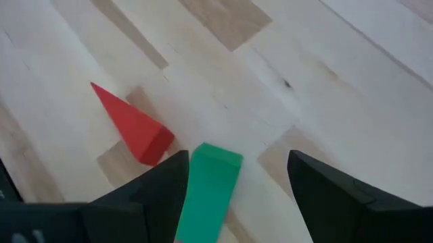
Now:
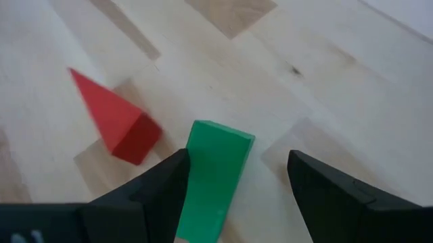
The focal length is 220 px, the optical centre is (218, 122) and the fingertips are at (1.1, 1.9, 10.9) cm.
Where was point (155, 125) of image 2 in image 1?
[169, 133]
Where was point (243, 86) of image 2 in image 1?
[242, 96]
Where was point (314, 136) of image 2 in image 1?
[300, 142]
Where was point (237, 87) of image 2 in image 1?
[237, 97]
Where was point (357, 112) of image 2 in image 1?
[334, 122]
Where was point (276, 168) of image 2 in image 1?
[269, 168]
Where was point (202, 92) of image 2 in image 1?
[207, 101]
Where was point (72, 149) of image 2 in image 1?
[94, 151]
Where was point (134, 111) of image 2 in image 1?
[155, 125]
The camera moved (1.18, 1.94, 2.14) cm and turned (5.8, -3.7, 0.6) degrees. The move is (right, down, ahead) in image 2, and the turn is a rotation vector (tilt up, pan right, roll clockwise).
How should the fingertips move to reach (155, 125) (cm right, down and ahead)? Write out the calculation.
Same point in image 1: (169, 133)
Lens distortion: small
With the camera's turn undone = (169, 133) rotated by (-5.8, 3.7, -0.6) degrees = (184, 156)
Disparity in y = 156 − 125 = 31 px
Pixels from centre = 156 − 122 = 34 px
Depth = (focal length × move down − pixels from centre × move ahead) / disparity = (220 × 1.94 − 34 × 2.14) / 31 = (426.8 − 72.76) / 31 = 354.04 / 31 = 11.4 cm
Right of the camera = (x − centre x) × depth / focal length = (155 − 218) × 11.4 / 220 = -3.3 cm
Down from the camera = (y − centre y) × depth / focal length = (125 − 122) × 11.4 / 220 = 0.2 cm
From the fingertips = (right, down, depth) − fingertips = (-3.3, 0.2, 11.4) − (1.1, 1.9, 10.9) = (-4.4, -1.7, 0.5) cm
If I closed now, would that point be between the fingertips? maybe
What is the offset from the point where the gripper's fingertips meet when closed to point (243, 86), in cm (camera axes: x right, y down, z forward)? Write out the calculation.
Same point in image 1: (242, 96)
Lens distortion: small
With the camera's turn undone = (242, 96) rotated by (-5.8, 3.7, -0.6) degrees = (256, 118)
Disparity in y = 118 − 86 = 32 px
Pixels from centre = 118 − 122 = -4 px
Depth = (focal length × move down − pixels from centre × move ahead) / disparity = (220 × 1.94 − (-4) × 2.14) / 32 = (426.8 − (-8.56)) / 32 = 435.36 / 32 = 13.6 cm
Right of the camera = (x − centre x) × depth / focal length = (243 − 218) × 13.6 / 220 = 1.5 cm
Down from the camera = (y − centre y) × depth / focal length = (86 − 122) × 13.6 / 220 = -2.2 cm
From the fingertips = (right, down, depth) − fingertips = (1.5, -2.2, 13.6) − (1.1, 1.9, 10.9) = (0.4, -4.1, 2.7) cm
If I closed now, would that point be between the fingertips? no
